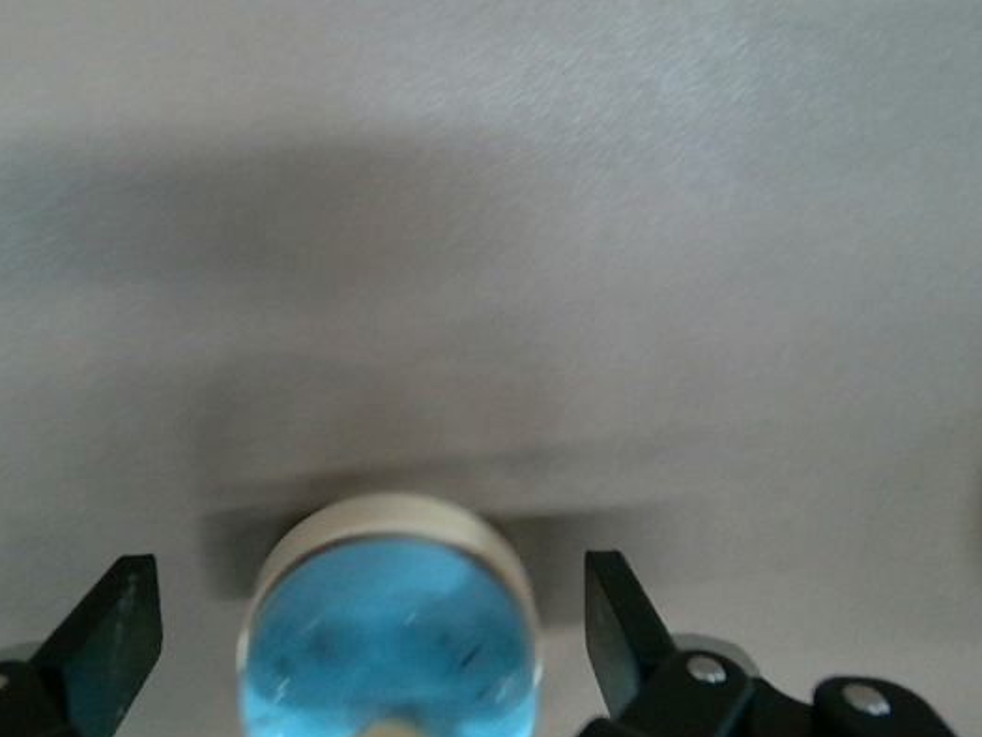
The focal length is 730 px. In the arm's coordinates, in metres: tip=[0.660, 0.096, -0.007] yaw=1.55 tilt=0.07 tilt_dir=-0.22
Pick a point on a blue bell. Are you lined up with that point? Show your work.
Blue bell: pixel (388, 635)
Where the gripper would land: (371, 565)
Offset right in the picture ≈ 0.006 m
Offset up in the picture ≈ 0.008 m (measured parallel to the ground, though from here the point appears below the landing spot)
Picture right, in the arm's axes = (cos(yaw), sin(yaw)) = (cos(1.55), sin(1.55)) = (0.021, 1.000)
Picture up, in the arm's axes = (-sin(yaw), cos(yaw)) = (-1.000, 0.021)
Move = offset right × picture right + offset up × picture up = 0.006 × (0.021, 1.000) + 0.008 × (-1.000, 0.021) = (-0.008, 0.006) m
Goal = tip + move = (0.660, 0.096) + (-0.008, 0.006) = (0.652, 0.102) m
Distance to move = √((-0.008)² + 0.006²) = 0.010 m
Lined up (within 0.02 m)? 0.010 < 0.02, so yes
